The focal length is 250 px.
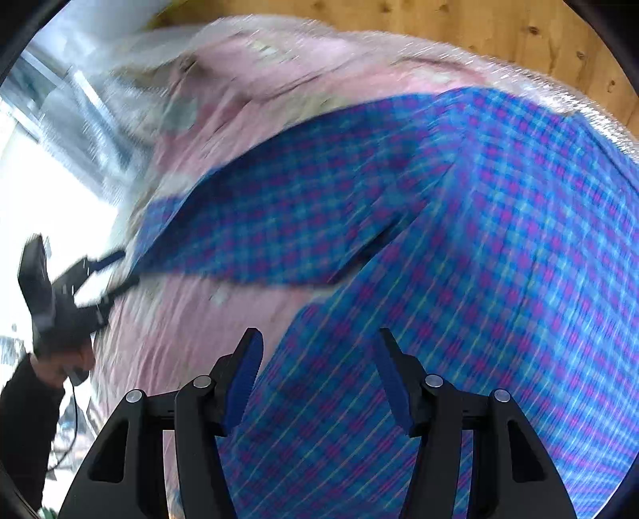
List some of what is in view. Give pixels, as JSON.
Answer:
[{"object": "wooden bench", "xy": [519, 31]}, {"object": "plaid shirt", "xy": [499, 260]}]

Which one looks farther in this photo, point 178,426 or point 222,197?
point 222,197

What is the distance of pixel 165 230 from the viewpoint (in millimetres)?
236

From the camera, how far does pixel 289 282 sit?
19.1cm

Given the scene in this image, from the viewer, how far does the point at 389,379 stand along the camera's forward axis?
8.2 centimetres

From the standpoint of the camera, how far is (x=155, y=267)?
0.242 m

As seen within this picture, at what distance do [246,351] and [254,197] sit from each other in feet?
0.542

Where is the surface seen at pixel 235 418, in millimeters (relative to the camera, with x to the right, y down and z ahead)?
(-27, 48, 64)

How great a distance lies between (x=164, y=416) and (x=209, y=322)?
16.3 centimetres

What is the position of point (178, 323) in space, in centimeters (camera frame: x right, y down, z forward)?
(-14.3, 5.6, 21.8)

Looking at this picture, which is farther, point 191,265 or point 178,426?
point 191,265

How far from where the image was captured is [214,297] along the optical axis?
0.211 metres

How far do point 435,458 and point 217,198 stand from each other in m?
0.250

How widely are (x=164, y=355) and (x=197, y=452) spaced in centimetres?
22.8

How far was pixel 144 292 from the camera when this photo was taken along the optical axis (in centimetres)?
24.4

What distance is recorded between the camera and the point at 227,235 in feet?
0.711

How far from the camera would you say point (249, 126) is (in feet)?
0.795

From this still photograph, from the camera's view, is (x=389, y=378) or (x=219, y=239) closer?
(x=389, y=378)
